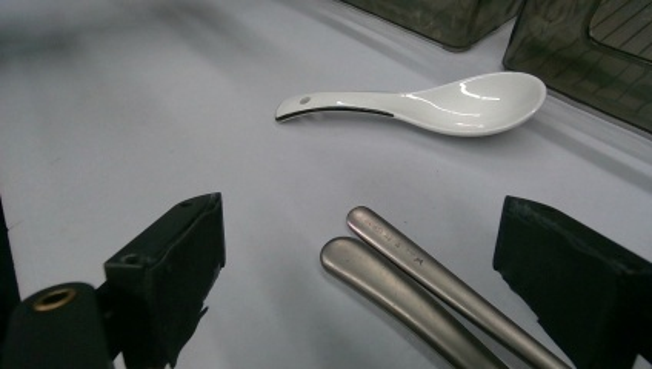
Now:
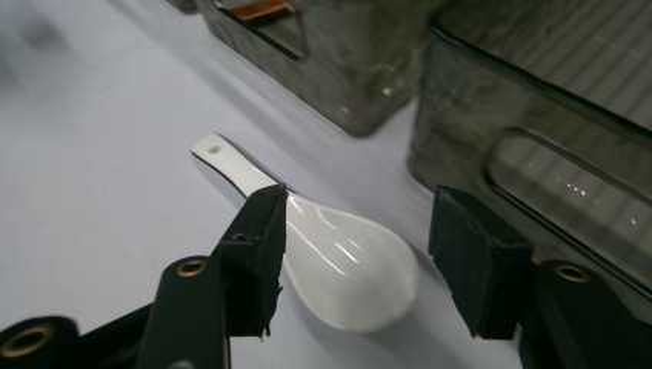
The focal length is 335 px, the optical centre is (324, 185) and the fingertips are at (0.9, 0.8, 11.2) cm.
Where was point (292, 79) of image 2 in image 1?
[401, 9]
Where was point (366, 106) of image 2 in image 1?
[471, 18]
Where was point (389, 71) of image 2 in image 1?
out of view
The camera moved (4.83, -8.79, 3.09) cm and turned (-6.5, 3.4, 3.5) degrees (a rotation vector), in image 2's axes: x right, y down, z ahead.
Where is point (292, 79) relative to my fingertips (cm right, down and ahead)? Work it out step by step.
Same point in image 1: (401, 9)
Lens distortion: small
Corrected for the turn = (401, 9) rotated by (6.5, -3.4, -3.5) degrees = (372, -45)
Parallax in y = -45 − 79 = -124 px
Pixels from centre = -45 − 185 = -230 px
Depth = (focal length × move down − pixels from centre × move ahead) ÷ parallax = (335 × (-8.79) − (-230) × 3.09) ÷ (-124) = (-2944.65 − (-710.7)) ÷ (-124) = -2233.95 ÷ (-124) = 18.0 cm
Right of the camera = (x − centre x) × depth ÷ focal length = (292 − 324) × 18.0 ÷ 335 = -1.7 cm
Down from the camera = (y − centre y) × depth ÷ focal length = (79 − 185) × 18.0 ÷ 335 = -5.7 cm
From the fingertips = (right, down, depth) − fingertips = (-1.7, -5.7, 18.0) − (0.9, 0.8, 11.2) = (-2.6, -6.5, 6.8) cm
Between the fingers? no
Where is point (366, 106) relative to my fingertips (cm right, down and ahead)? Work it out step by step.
Same point in image 1: (471, 18)
Lens distortion: small
Corrected for the turn = (471, 18) rotated by (6.5, -3.4, -3.5) degrees = (445, -36)
Parallax in y = -36 − 106 = -142 px
Pixels from centre = -36 − 185 = -221 px
Depth = (focal length × move down − pixels from centre × move ahead) ÷ parallax = (335 × (-8.79) − (-221) × 3.09) ÷ (-142) = (-2944.65 − (-682.89)) ÷ (-142) = -2261.76 ÷ (-142) = 15.9 cm
Right of the camera = (x − centre x) × depth ÷ focal length = (366 − 324) × 15.9 ÷ 335 = 2.0 cm
Down from the camera = (y − centre y) × depth ÷ focal length = (106 − 185) × 15.9 ÷ 335 = -3.7 cm
From the fingertips = (right, down, depth) − fingertips = (2.0, -3.7, 15.9) − (0.9, 0.8, 11.2) = (1.1, -4.5, 4.7) cm
Between the fingers? no
